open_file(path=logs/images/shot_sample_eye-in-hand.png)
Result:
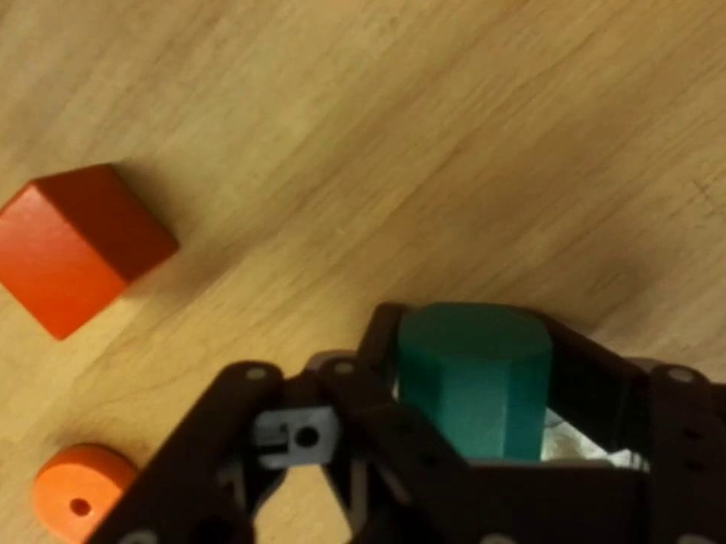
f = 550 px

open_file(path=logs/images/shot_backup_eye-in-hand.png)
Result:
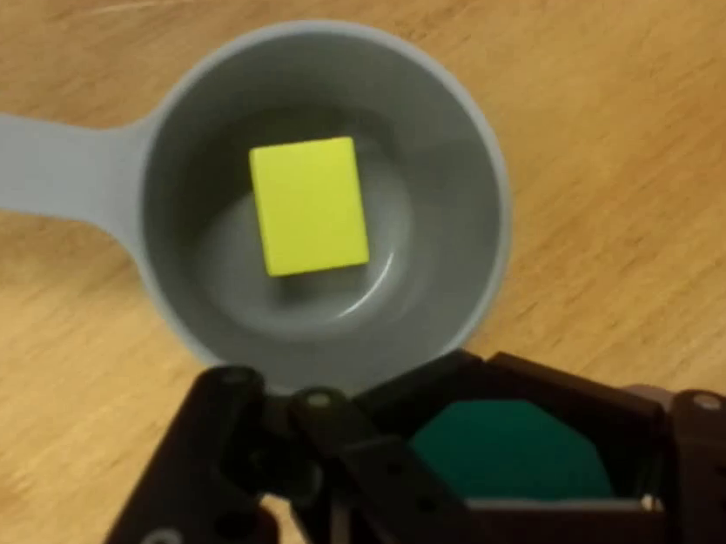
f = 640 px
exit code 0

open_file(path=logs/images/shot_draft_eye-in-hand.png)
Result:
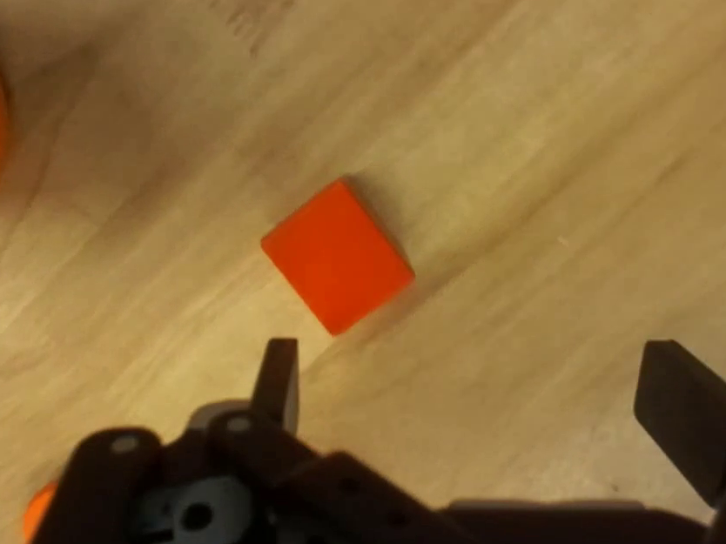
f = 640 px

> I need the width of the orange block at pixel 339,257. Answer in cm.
2.8 cm
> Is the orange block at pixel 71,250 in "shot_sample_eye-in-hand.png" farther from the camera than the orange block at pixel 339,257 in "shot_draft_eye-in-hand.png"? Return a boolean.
False
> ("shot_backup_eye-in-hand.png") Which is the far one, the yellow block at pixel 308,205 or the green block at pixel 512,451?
The yellow block
